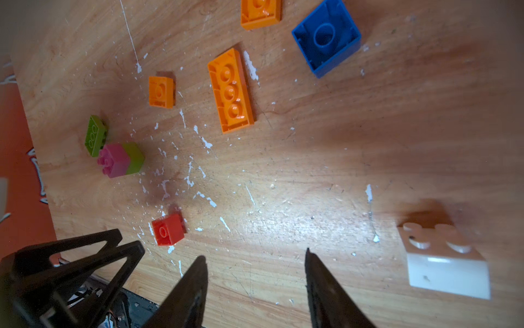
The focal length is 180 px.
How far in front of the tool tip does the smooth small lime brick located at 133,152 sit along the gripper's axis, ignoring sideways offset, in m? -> Around 0.179 m forward.
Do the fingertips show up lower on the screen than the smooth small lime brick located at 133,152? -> Yes.
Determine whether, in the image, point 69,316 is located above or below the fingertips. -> Point 69,316 appears below the fingertips in the image.
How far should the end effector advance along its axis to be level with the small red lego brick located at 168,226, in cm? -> 10.8 cm ahead.
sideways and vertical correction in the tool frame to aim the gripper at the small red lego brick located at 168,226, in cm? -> The alignment correction needed for the small red lego brick located at 168,226 in the end effector's frame is 11.3 cm to the left and 8.5 cm down.
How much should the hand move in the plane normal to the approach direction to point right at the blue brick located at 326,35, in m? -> To center the blue brick located at 326,35 on the tool axis, the gripper moves 0.046 m to the right and 0.102 m up.
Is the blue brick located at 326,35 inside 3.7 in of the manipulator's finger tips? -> No.
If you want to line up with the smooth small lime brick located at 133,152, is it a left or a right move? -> Left, judging by the image.
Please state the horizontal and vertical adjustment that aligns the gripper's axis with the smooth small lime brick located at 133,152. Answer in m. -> Move 0.181 m to the left and 0.022 m down.
